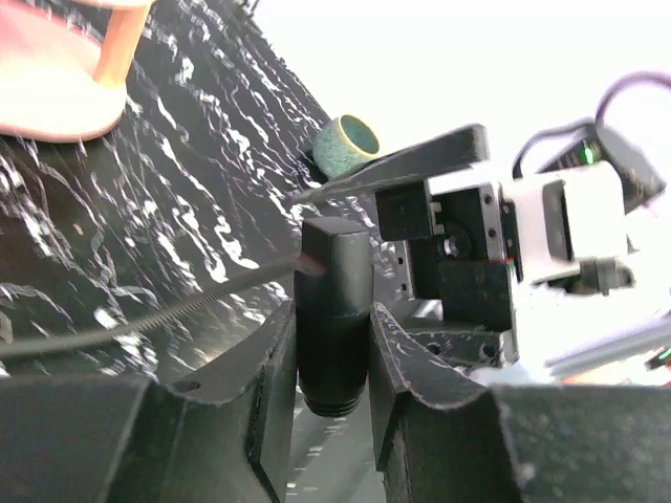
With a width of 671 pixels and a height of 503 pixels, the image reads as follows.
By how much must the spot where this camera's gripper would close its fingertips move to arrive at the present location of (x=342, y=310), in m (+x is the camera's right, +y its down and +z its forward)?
(0.003, -0.003, -0.027)

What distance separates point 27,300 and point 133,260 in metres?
0.099

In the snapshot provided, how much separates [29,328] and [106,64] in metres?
0.298

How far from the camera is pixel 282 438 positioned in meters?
0.098

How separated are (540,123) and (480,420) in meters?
0.755

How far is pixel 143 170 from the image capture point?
19.23 inches

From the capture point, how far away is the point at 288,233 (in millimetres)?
588

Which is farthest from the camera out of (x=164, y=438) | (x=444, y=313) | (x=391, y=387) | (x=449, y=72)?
(x=449, y=72)

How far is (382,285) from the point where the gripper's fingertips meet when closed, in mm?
517

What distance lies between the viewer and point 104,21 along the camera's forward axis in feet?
1.869

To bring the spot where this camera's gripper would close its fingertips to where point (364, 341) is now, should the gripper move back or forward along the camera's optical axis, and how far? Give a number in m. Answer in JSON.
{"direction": "back", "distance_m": 0.020}

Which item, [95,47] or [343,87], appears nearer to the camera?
[95,47]

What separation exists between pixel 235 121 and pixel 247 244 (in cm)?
22.8

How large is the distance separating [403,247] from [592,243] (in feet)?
0.419

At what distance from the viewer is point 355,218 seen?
70.6cm

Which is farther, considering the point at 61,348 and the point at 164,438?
the point at 61,348

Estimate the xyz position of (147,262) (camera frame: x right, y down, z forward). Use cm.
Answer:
(-20.3, 0.8, 43.5)

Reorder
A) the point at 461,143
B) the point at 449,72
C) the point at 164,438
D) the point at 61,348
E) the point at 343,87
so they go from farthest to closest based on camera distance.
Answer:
1. the point at 343,87
2. the point at 449,72
3. the point at 61,348
4. the point at 461,143
5. the point at 164,438

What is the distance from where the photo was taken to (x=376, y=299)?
0.634 metres

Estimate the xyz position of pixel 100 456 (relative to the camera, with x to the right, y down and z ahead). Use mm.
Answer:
(-18, 15, 30)

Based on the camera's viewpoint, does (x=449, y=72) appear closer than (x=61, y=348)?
No

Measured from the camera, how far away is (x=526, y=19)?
0.634 meters

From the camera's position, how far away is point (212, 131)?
1.953 feet

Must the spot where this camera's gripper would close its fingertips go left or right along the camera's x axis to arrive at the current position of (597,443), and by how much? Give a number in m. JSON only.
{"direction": "right", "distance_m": 0.022}

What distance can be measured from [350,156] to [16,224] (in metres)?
0.451

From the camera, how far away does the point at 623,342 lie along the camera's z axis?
29.61 inches

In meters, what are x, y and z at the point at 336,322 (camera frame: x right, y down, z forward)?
(0.000, 0.020, 0.123)
